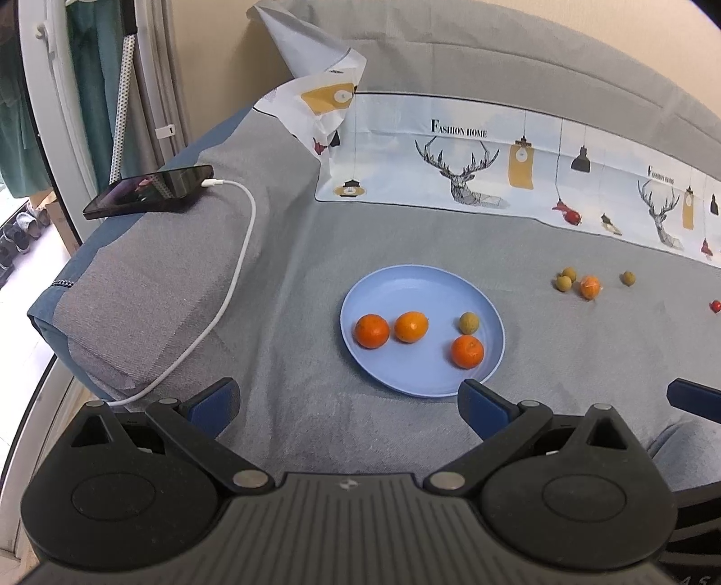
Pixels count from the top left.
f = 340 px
1. If you trim the photo inward from its right edge, which gets cut off first, the dark phone or the small orange fruit @ (371, 332)?
a) the dark phone b) the small orange fruit
b
2. Quick one: tapping the dark phone to move it nearer the small orange fruit @ (371, 332). left or right side, as seen in the image?
a) left b) right
a
